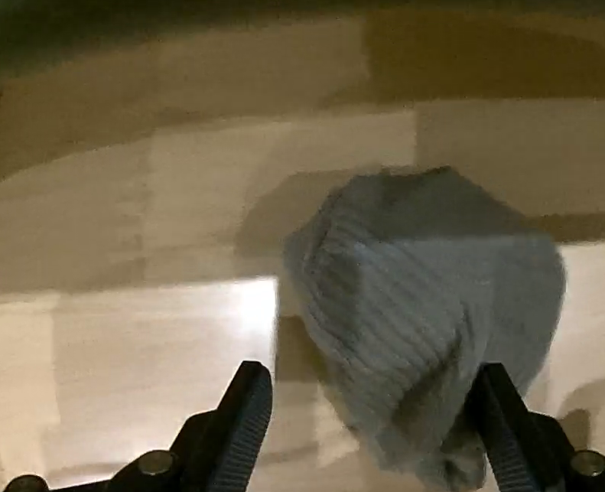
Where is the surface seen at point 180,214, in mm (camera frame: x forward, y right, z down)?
(162, -43, -11)

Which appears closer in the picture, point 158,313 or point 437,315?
point 437,315

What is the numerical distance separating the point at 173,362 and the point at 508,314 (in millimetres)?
110

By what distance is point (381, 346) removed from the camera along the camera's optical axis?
4.55 inches

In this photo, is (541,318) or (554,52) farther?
(554,52)

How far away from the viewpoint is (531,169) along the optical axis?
15.3cm

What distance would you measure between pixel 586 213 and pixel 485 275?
0.222ft

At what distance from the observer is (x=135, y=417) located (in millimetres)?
154

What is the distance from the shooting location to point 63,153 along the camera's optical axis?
17.0 centimetres

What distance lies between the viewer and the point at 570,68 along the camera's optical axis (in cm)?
15.6

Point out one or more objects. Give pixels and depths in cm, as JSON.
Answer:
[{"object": "drawer", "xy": [71, 328], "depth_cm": 16.1}]

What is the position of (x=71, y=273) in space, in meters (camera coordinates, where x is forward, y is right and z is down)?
(0.163, -0.088, 0.010)

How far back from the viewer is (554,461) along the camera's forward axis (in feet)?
0.23

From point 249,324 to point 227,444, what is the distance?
6.7 centimetres

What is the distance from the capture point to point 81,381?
158mm

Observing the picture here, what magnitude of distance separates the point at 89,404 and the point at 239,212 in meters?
0.09

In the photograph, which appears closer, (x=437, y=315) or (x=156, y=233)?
(x=437, y=315)

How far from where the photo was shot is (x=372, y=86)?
16.2 centimetres
